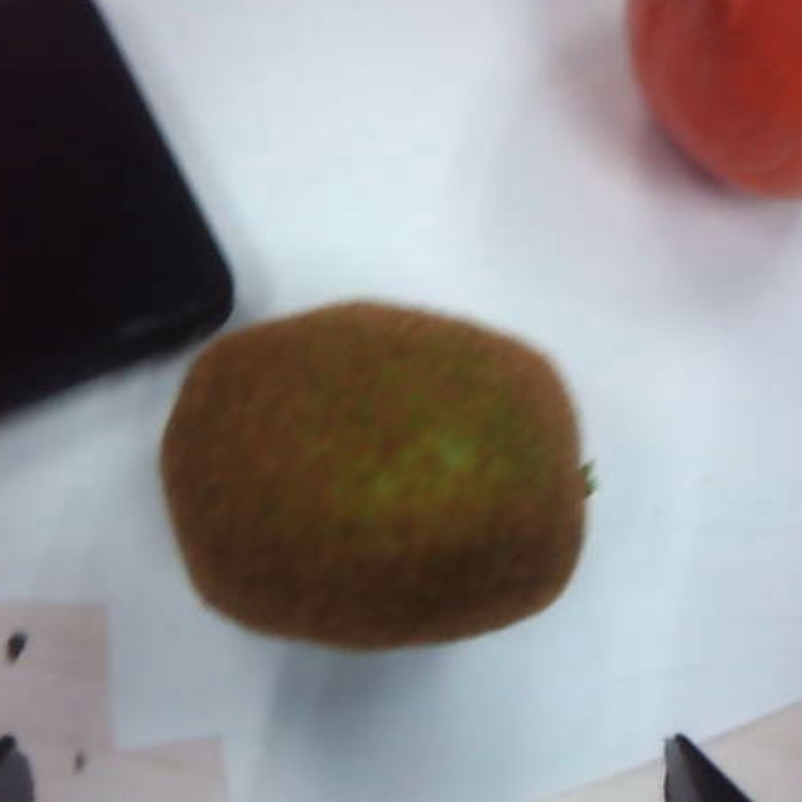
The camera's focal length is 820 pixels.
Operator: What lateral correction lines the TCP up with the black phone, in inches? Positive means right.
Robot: -2.7
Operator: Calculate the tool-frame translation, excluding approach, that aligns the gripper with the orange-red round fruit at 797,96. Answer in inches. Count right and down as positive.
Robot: +2.8, -2.2
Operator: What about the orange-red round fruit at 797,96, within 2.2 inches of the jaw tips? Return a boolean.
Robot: False
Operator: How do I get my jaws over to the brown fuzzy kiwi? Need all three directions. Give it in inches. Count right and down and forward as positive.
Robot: +0.1, -0.6, +1.3
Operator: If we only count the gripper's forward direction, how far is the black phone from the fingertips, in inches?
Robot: 3.4
